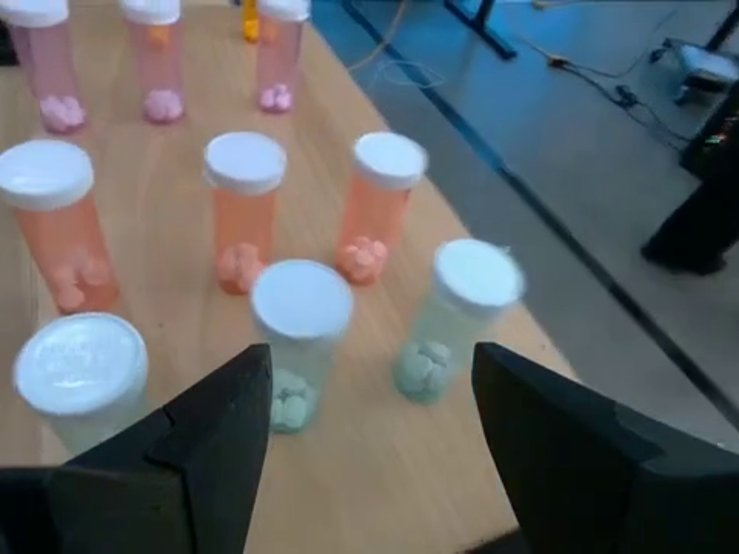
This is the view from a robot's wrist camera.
1. I need the length of the orange bottle near (40,170).
A) 1.3 in
B) 2.6 in
B
2. Can you estimate how wide the orange bottle near (40,170) actually is?
A) 0.1 in
B) 0.5 in
C) 0.9 in
D) 0.3 in
C
3. Hey, how wide's the cap near (390,156)?
A) 1.0 in
B) 0.6 in
A
4. Which is closer to where the photo was taken from, the orange bottle near (40,170) or the cap near (390,156)?
A) the orange bottle
B) the cap
A
5. Tell me the distance between the cap near (390,156) and the orange bottle near (40,170).
A) 2.7 in
B) 1.6 in
C) 7.5 in
D) 4.5 in
D
